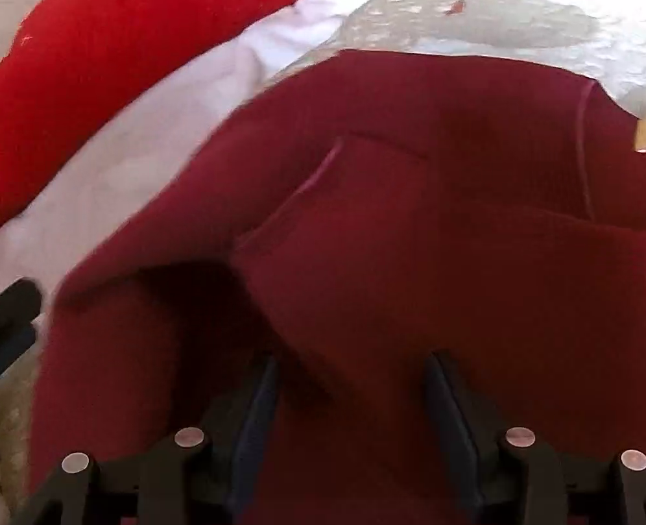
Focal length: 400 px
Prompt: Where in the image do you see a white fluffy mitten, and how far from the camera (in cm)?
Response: Can't see any white fluffy mitten

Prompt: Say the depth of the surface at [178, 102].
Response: 33.1cm

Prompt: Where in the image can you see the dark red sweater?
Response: [486, 300]

